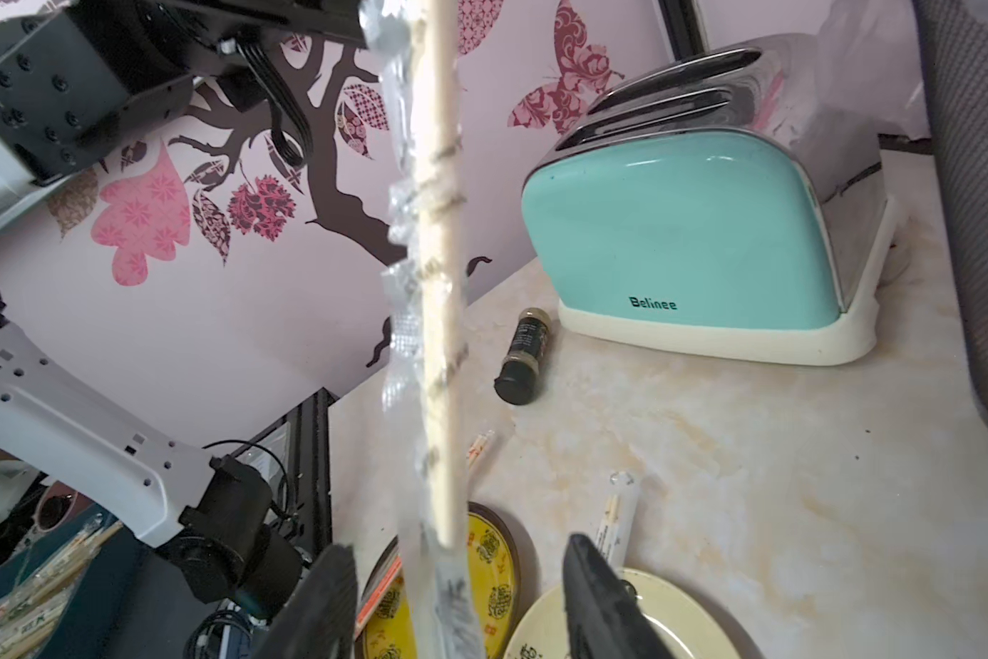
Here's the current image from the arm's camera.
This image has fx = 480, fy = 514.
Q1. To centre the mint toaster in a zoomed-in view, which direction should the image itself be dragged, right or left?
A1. left

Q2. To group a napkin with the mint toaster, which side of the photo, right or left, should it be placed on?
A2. right

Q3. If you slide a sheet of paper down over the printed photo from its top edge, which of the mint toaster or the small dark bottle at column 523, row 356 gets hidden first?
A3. the mint toaster

